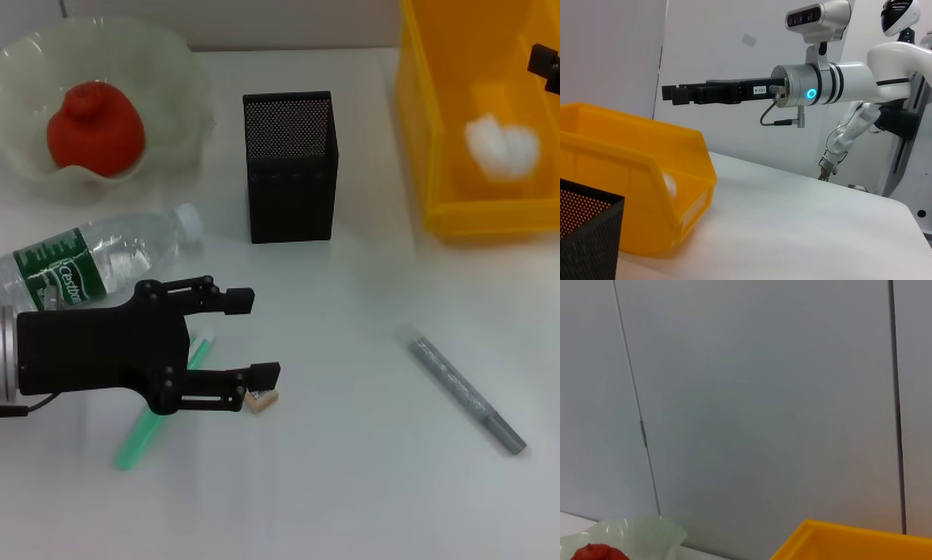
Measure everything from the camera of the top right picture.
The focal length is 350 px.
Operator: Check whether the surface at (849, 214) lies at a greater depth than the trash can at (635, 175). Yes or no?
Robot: Yes.
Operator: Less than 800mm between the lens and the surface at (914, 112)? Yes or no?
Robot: No.
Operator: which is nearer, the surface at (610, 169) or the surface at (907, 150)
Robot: surface at (610, 169)
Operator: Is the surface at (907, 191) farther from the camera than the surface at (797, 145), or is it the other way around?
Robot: surface at (907, 191)
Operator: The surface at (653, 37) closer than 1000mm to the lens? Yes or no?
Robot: Yes.
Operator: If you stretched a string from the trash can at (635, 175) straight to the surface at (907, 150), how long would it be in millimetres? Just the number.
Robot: 1882
